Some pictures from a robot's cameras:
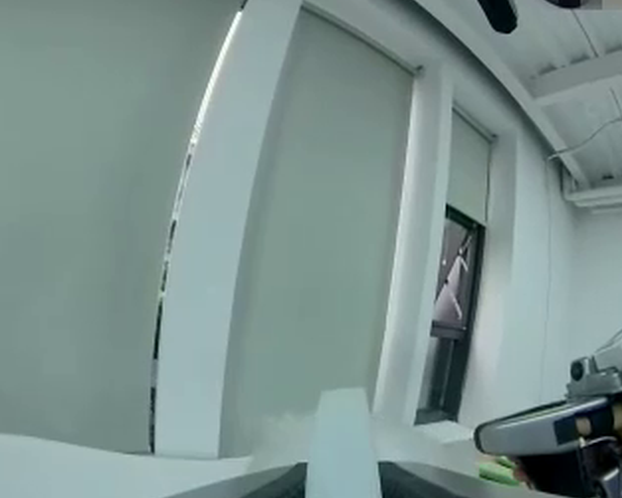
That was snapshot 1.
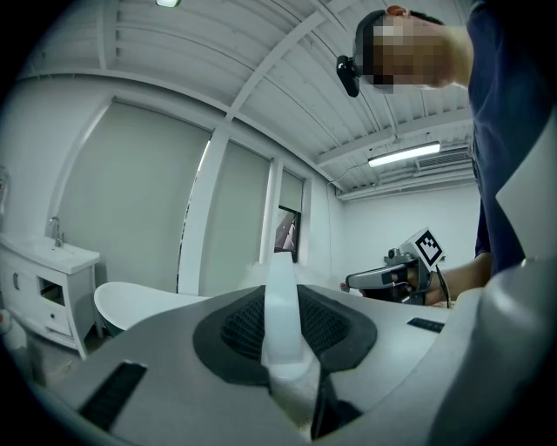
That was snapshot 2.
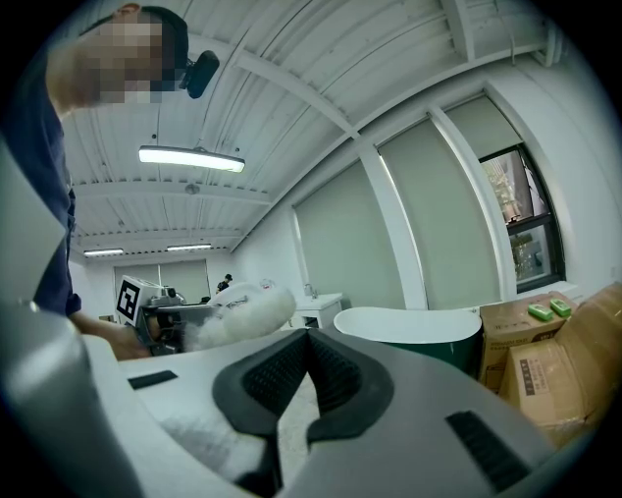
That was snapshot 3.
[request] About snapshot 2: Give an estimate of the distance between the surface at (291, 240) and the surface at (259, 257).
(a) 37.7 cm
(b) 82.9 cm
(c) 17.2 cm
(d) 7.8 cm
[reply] (b) 82.9 cm
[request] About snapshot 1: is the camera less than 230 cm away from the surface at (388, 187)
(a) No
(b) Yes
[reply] (b) Yes
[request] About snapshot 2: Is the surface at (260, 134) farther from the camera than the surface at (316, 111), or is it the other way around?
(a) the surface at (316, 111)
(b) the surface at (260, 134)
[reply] (b) the surface at (260, 134)
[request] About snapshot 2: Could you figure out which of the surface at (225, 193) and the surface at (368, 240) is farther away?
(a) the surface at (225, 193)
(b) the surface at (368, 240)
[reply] (b) the surface at (368, 240)
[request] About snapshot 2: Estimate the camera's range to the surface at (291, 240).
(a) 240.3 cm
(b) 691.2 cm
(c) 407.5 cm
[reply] (a) 240.3 cm
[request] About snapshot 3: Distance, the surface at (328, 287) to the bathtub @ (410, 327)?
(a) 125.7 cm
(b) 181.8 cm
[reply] (a) 125.7 cm
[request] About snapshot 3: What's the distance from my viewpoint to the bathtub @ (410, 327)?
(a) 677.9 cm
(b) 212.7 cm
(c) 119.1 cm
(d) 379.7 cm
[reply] (c) 119.1 cm
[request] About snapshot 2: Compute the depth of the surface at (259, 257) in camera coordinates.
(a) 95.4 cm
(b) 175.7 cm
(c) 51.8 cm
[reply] (b) 175.7 cm
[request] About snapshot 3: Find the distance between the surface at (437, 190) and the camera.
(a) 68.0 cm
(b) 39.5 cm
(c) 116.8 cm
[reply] (c) 116.8 cm
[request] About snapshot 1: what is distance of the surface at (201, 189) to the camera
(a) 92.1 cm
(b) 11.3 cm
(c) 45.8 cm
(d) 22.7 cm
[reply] (a) 92.1 cm
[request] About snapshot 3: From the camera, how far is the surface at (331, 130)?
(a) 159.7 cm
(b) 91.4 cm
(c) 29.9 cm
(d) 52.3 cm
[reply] (a) 159.7 cm
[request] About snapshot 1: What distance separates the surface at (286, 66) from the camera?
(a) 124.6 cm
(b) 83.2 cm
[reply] (a) 124.6 cm
